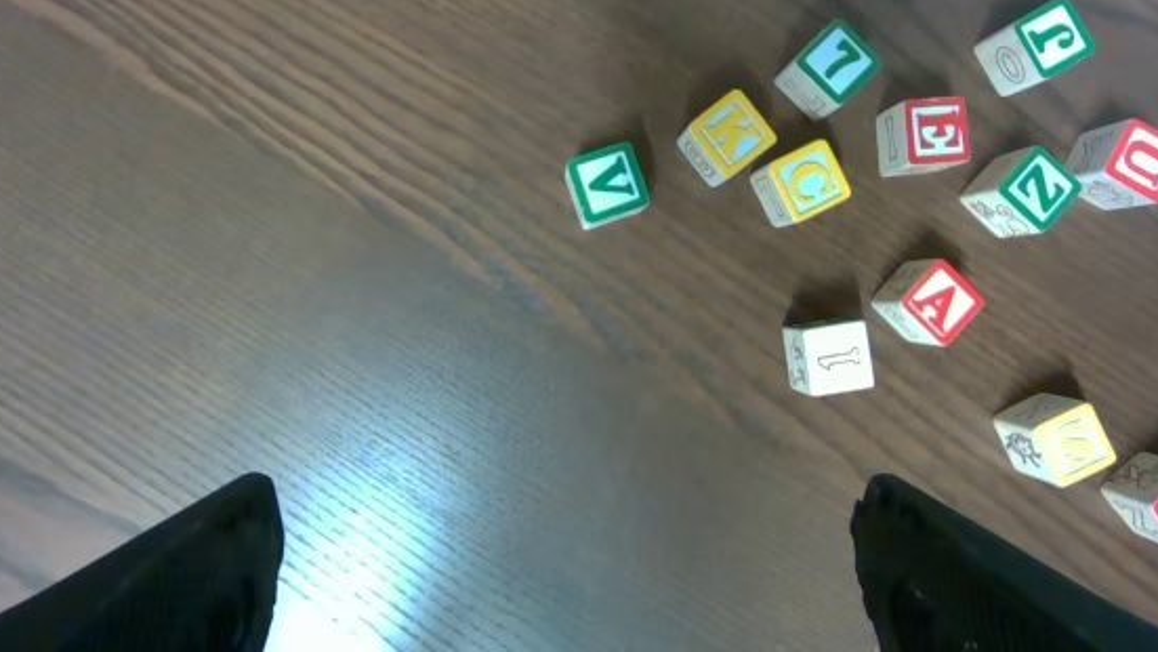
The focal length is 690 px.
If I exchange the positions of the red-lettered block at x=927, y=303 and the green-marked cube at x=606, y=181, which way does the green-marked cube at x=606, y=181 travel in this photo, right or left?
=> Right.
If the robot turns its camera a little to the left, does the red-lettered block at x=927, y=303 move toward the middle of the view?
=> No.
